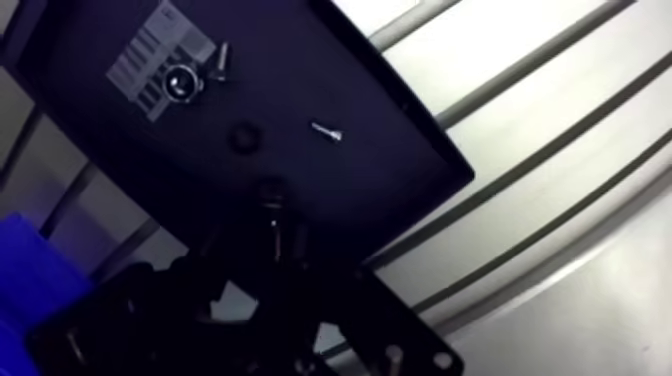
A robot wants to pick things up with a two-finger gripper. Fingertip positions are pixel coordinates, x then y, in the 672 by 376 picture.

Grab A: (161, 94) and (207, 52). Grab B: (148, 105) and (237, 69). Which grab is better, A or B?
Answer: A

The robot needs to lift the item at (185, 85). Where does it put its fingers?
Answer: [[170, 42], [208, 121]]

